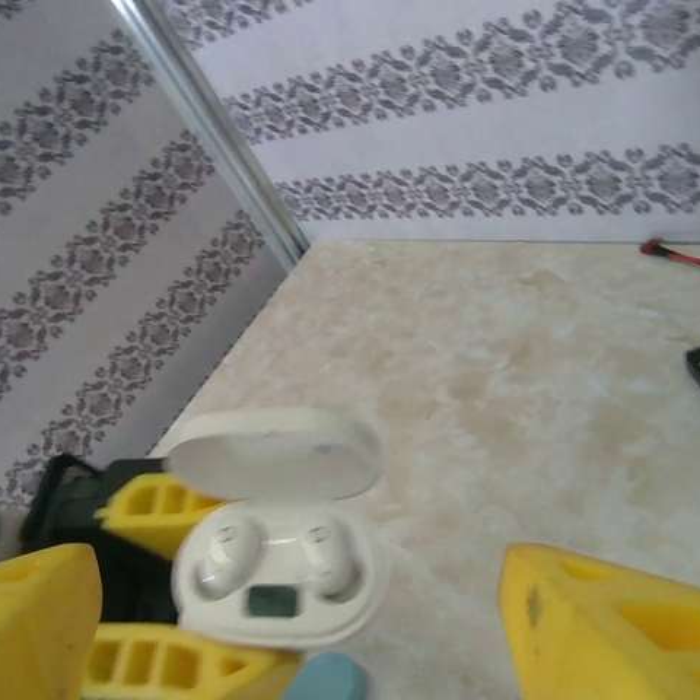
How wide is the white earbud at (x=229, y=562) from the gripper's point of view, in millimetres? I'd estimate 14 millimetres.
